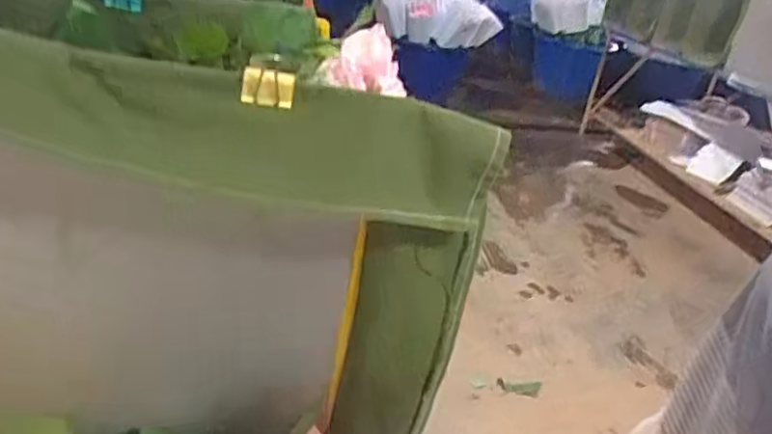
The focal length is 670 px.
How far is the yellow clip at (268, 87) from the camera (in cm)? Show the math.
Edge pixels: (241, 83), (294, 91)
True size ≈ 3.5 cm
Size in pixels = √((294 − 241)² + (91 − 83)²) = 54 px
Depth = focal length × true size ÷ size in pixels = 670 × 3.5 ÷ 54 = 43.4 cm
